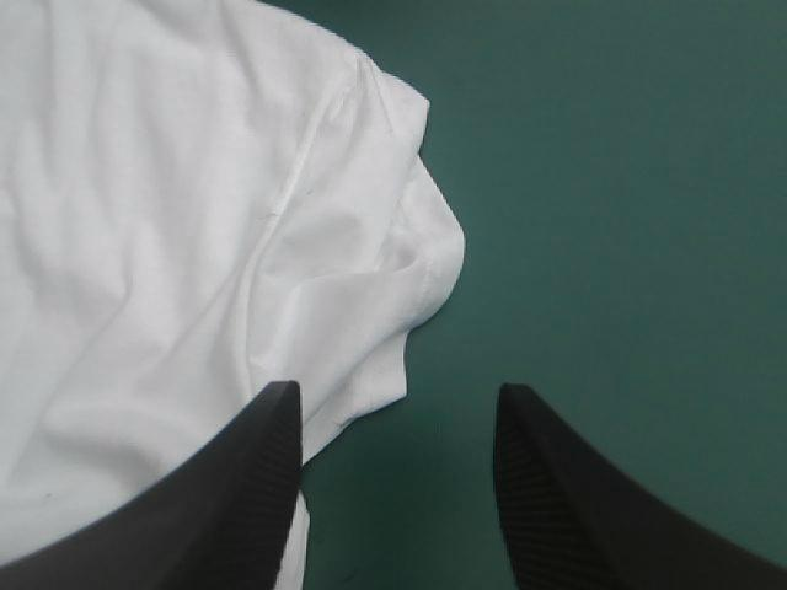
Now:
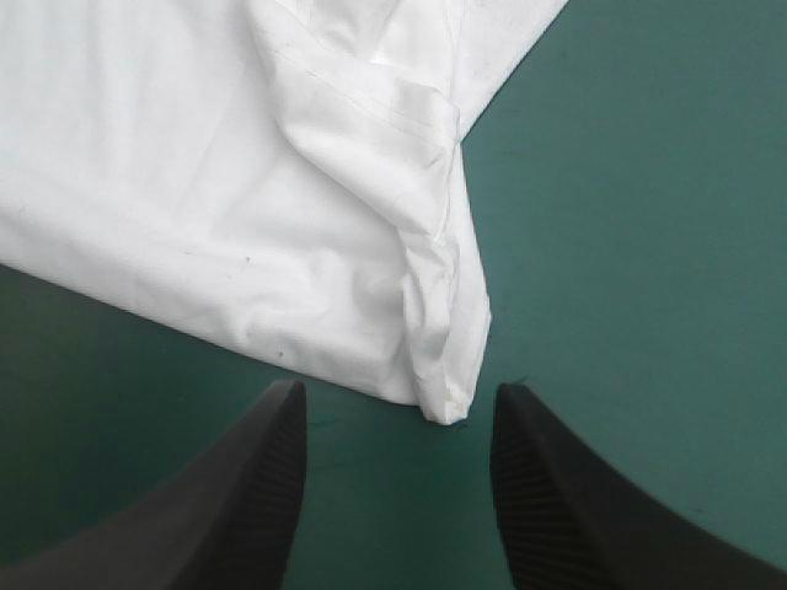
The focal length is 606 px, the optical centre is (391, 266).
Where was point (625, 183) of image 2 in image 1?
[422, 352]
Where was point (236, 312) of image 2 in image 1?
hidden
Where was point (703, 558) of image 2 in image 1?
on the gripper
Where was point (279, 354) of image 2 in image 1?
out of view
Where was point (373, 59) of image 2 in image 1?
[158, 273]
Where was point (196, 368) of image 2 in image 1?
out of view
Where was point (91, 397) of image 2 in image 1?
out of view
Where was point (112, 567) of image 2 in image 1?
on the gripper
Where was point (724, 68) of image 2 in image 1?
[495, 224]
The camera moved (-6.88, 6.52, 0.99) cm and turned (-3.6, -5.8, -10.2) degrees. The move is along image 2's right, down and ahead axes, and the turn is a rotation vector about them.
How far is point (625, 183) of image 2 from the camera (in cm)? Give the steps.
Match in image 1: (422, 352)
Lens distortion: small
With the camera's turn undone = (422, 352) rotated by (3.6, 5.8, 10.2) degrees = (471, 324)
Parallax in x = 471 - 625 = -154 px
Pixels from centre = 471 - 391 = 80 px
Depth = (focal length · move right - pixels from centre · move ahead) / parallax = (606 · (-6.88) - 80 · 0.99) / (-154) = (-4169.28 - 79.2) / (-154) = -4248.48 / (-154) = 27.6 cm
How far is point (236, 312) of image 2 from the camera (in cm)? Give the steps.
Match in image 1: hidden, so can't triangulate
Estimated depth ≈ 26.8 cm
